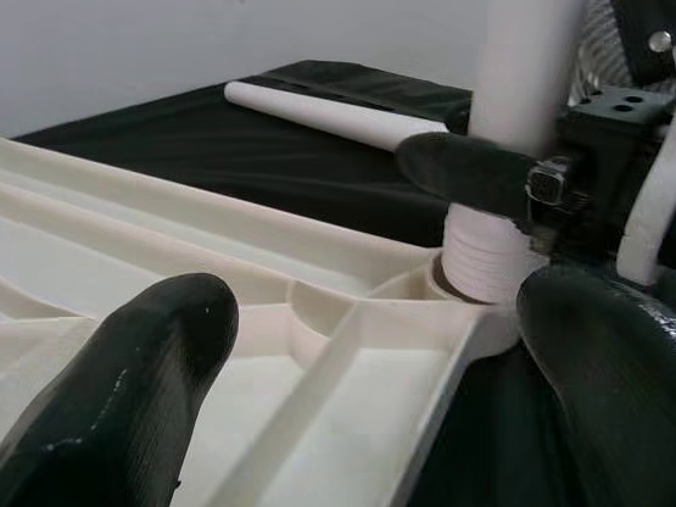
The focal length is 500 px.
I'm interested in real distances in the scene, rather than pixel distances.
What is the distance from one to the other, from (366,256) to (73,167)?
23.7cm

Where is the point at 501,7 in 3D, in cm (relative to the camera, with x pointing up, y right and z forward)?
(8.9, 5.9, 18.1)

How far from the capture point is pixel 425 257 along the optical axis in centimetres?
26.3

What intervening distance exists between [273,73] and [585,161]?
60.1 centimetres

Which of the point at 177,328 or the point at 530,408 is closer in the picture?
the point at 177,328

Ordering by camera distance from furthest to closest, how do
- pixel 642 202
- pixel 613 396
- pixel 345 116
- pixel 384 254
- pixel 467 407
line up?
1. pixel 345 116
2. pixel 384 254
3. pixel 467 407
4. pixel 642 202
5. pixel 613 396

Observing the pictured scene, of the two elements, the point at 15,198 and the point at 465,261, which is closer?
the point at 465,261

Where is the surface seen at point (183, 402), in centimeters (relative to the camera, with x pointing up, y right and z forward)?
(-2.3, -2.4, 7.7)

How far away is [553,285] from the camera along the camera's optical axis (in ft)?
0.298

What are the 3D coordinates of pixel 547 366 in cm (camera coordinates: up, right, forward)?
(-2.1, 3.9, 9.3)

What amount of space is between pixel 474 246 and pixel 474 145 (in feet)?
0.161

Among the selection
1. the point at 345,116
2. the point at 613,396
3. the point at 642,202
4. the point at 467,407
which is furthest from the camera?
the point at 345,116

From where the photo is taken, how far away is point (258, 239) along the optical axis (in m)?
0.305

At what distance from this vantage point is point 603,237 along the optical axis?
0.566ft

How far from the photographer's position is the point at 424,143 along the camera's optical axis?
21.0 centimetres

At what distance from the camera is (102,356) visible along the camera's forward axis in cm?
6.4

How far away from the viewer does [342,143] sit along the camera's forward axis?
0.475 m

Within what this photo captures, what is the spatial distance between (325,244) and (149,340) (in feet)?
0.712

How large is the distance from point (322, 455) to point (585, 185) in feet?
0.428

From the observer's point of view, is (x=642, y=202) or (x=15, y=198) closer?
(x=642, y=202)

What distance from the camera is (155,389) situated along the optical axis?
0.065 m

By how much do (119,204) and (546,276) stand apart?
326 millimetres

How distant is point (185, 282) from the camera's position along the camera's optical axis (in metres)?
0.090
